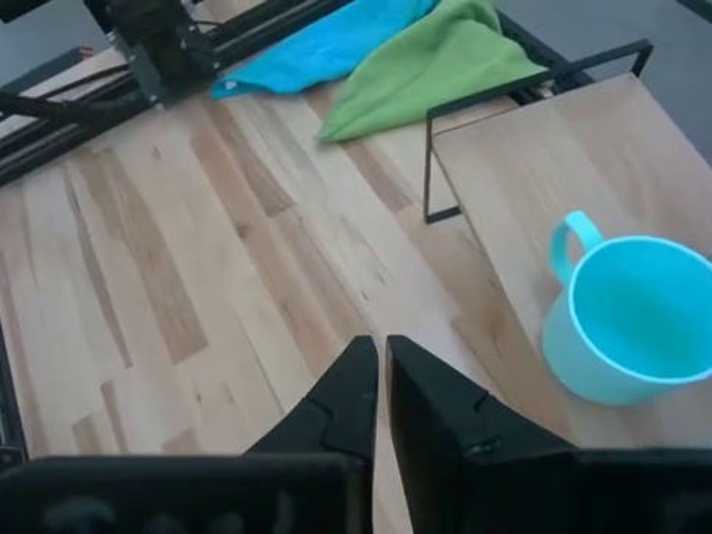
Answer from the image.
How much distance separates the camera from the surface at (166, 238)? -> approx. 62.2 centimeters
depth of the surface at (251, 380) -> approx. 52.5 centimeters
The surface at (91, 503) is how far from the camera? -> approx. 3.5 centimeters
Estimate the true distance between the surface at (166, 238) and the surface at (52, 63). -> approx. 211.6 centimeters
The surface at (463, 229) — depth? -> approx. 57.4 centimeters
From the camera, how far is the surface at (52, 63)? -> approx. 214.8 centimeters
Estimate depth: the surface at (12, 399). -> approx. 54.4 centimeters
